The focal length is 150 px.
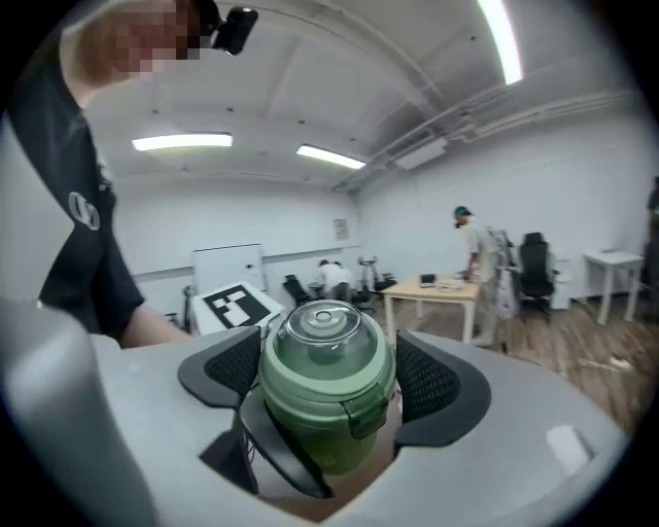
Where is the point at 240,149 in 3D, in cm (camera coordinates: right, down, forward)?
(-155.0, -188.9, 220.9)

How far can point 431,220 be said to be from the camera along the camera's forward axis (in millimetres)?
2769

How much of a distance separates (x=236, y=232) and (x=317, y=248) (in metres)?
1.82

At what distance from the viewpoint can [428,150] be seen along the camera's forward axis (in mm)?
2128

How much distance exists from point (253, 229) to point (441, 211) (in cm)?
372.4

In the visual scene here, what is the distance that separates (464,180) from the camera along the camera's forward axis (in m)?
2.10

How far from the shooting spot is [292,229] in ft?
11.07

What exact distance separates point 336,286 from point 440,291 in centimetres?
130.7

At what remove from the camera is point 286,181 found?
3.32 m

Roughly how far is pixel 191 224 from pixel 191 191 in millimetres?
657

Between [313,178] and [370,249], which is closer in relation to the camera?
[313,178]

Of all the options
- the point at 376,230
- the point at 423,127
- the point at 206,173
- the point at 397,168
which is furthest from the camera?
the point at 376,230

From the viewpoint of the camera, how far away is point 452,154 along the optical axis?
7.040ft

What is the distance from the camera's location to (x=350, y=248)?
167.50 inches

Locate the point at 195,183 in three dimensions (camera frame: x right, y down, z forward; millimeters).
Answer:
(-2557, -1400, 2275)

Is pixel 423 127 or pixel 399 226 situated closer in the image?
pixel 423 127

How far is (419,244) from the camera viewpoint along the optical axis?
305.6 cm

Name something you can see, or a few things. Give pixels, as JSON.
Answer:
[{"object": "lid", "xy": [321, 340]}]
